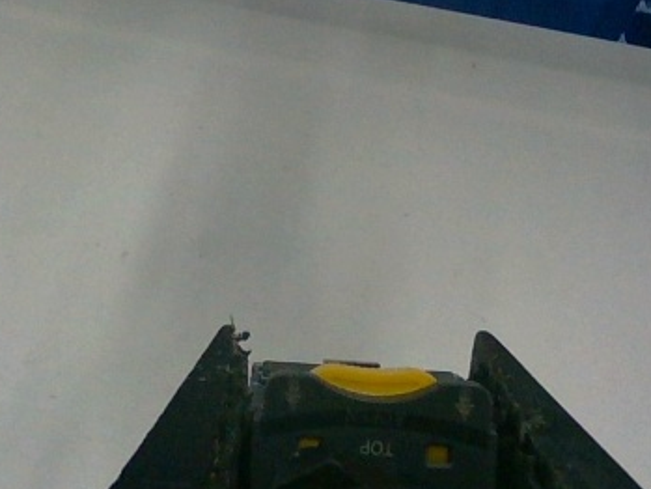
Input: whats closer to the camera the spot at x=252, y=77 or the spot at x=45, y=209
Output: Going with the spot at x=45, y=209.
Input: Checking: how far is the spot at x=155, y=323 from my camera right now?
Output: About 31.0 cm from the camera.
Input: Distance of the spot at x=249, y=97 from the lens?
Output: Approximately 39.1 cm.
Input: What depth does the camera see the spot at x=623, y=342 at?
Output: It's about 33.8 cm away.
